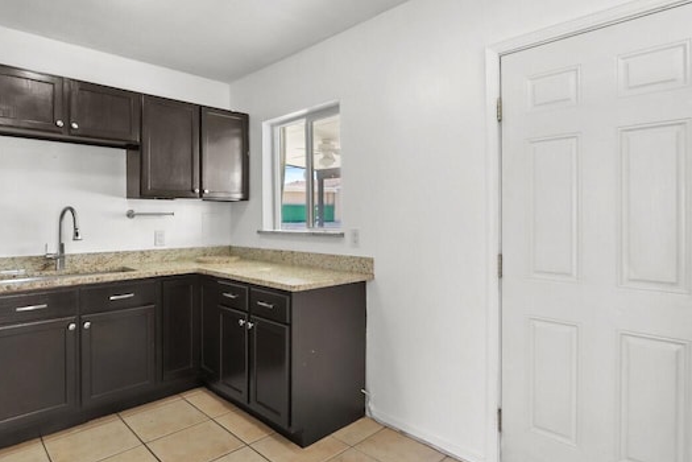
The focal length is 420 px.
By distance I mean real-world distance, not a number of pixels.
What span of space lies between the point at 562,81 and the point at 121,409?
3.13m

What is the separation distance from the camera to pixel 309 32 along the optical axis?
9.12 ft

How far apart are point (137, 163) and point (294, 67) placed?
1.37 meters

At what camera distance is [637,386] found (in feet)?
5.65

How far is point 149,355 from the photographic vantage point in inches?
111

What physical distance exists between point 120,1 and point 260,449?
8.57 ft

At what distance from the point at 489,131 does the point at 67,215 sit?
2876 millimetres

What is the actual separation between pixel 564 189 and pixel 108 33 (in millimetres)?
2926

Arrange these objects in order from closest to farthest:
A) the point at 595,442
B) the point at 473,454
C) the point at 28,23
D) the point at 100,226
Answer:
the point at 595,442
the point at 473,454
the point at 28,23
the point at 100,226

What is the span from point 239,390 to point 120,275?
1.05 meters

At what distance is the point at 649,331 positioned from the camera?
5.54 ft

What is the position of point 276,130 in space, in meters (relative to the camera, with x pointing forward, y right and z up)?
(3.54, -0.59, 0.86)

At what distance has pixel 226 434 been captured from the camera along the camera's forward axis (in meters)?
2.44

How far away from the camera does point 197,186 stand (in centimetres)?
331

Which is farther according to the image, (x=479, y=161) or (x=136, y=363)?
(x=136, y=363)

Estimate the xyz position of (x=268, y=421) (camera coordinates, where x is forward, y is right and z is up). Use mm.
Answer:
(2507, -460, -1118)

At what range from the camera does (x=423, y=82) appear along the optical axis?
2342mm

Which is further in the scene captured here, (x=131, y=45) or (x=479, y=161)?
(x=131, y=45)

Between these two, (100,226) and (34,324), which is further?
(100,226)

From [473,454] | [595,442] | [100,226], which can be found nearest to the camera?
[595,442]

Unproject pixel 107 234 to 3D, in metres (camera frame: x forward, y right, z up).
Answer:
(3.16, -1.81, -0.02)

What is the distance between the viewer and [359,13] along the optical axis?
99.9 inches

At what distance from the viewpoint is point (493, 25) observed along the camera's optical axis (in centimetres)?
206
